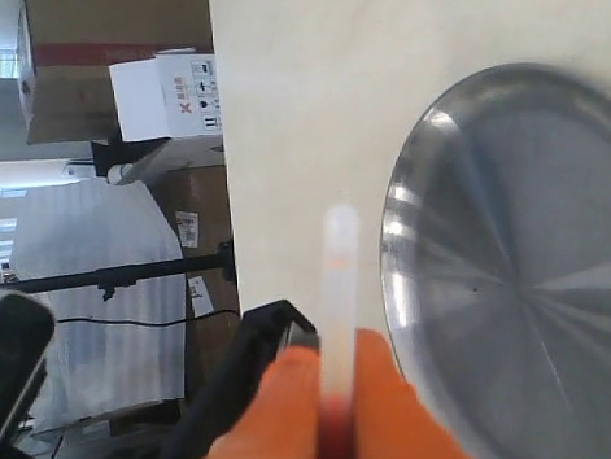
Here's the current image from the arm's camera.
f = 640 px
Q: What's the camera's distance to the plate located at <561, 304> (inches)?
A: around 13.7 in
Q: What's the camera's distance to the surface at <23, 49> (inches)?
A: around 70.9 in
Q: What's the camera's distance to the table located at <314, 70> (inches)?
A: around 23.5 in
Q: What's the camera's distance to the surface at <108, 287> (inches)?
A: around 57.3 in
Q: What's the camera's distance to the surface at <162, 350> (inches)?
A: around 68.9 in
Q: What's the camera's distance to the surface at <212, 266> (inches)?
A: around 62.5 in
